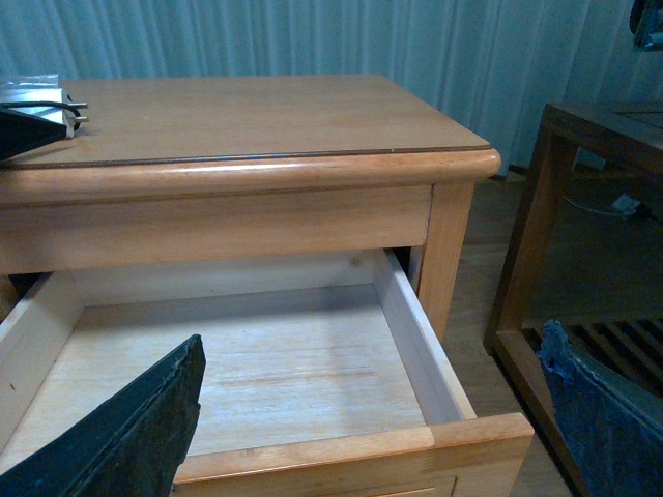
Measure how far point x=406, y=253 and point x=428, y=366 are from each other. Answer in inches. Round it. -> ~5 inches.
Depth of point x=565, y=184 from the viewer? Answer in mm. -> ~672 millimeters.
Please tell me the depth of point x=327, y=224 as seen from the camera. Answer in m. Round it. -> ~0.35 meters.
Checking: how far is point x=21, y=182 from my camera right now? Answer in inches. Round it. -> ~11 inches.
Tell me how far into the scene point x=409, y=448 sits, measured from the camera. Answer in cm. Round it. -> ~21 centimeters.
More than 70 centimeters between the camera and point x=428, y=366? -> No.
